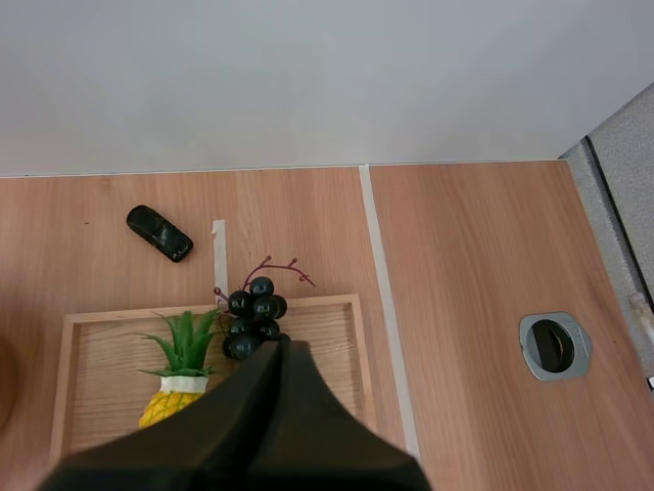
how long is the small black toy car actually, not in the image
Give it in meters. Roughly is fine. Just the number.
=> 0.07
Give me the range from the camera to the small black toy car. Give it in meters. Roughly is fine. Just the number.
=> 0.38
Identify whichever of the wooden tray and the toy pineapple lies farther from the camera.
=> wooden tray
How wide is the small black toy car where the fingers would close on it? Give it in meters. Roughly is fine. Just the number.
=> 0.03
